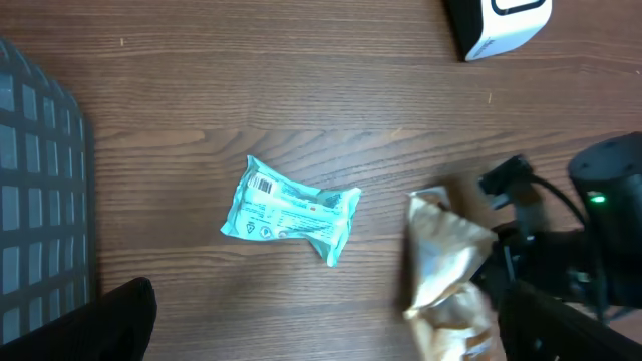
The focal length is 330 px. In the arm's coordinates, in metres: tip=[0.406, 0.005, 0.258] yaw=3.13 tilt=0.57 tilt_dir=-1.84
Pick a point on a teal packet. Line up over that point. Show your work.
Teal packet: at (282, 210)
Going straight down, the gripper lands at: (283, 237)
Offset right in the picture ≈ -0.002 m
Offset up in the picture ≈ 0.027 m
Picture right, in the arm's axes = (cos(yaw), sin(yaw)) = (cos(3.13), sin(3.13)) = (-1.000, 0.012)
Picture up, in the arm's axes = (-sin(yaw), cos(yaw)) = (-0.012, -1.000)
Move = offset right * picture right + offset up * picture up = -0.002 * (-1.000, 0.012) + 0.027 * (-0.012, -1.000) = (0.002, -0.027) m
Goal = tip + move = (0.406, 0.005) + (0.002, -0.027) = (0.408, -0.022) m
Length of the move = sqrt(0.002^2 + (-0.027)^2) = 0.027 m
Lined up already (within 0.02 m)? 0.027 >= 0.02, so no
